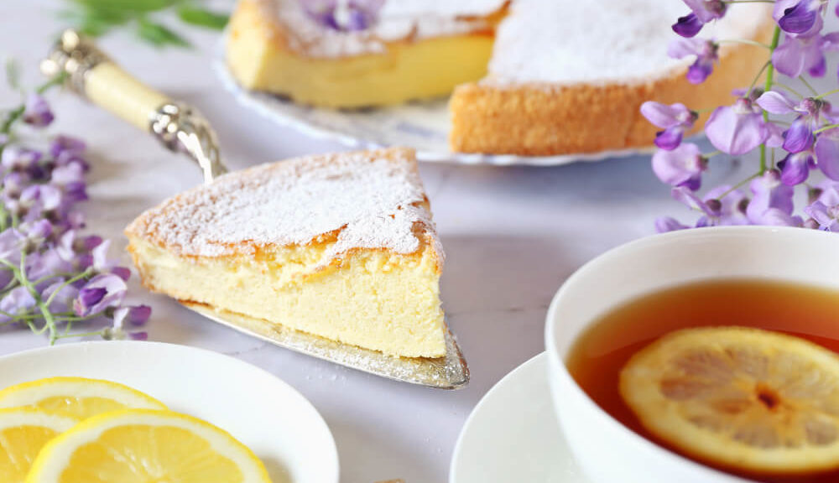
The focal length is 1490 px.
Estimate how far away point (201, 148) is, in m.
0.616
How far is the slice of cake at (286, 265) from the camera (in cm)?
53.0
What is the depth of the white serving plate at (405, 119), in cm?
68.4
